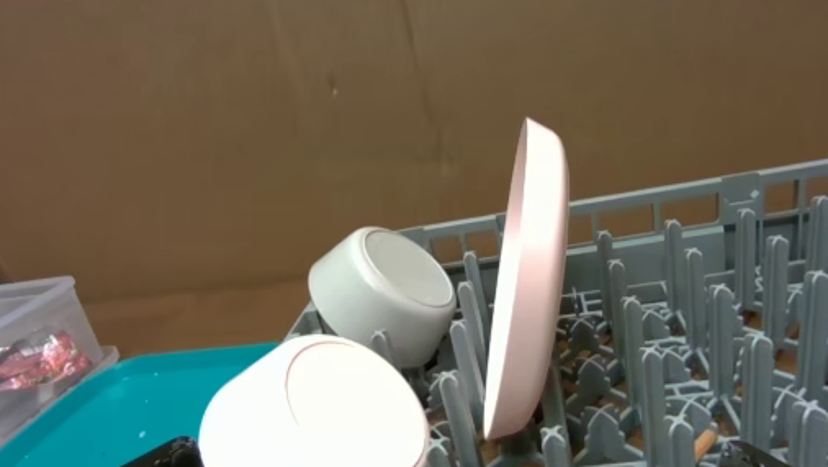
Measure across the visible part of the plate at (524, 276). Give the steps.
Physical size ≈ 14.9 cm
Edges: (510, 434), (549, 130)
Size in pixels = √((549 − 510)² + (434 − 130)²) = 306 px
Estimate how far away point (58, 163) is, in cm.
72.3
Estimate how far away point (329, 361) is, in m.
0.279
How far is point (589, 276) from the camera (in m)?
0.476
